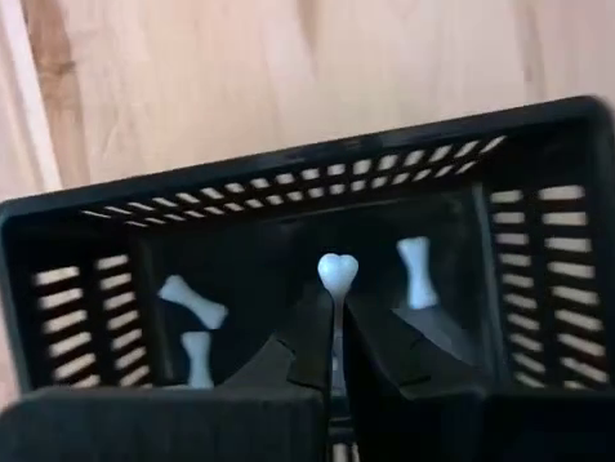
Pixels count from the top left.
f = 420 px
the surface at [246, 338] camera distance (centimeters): 15
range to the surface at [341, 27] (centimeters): 15
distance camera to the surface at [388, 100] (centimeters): 15
